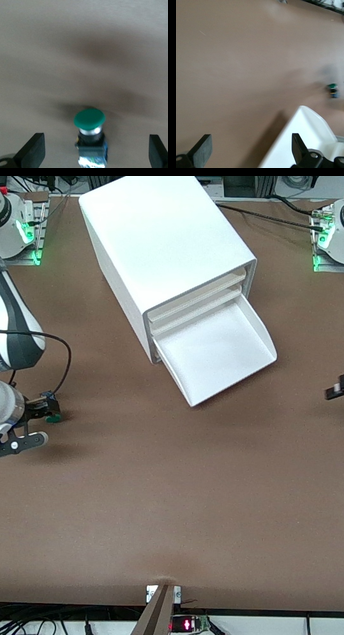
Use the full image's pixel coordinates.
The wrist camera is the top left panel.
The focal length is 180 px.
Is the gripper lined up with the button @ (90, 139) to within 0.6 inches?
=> No
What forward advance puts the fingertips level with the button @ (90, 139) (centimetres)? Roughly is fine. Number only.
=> 5
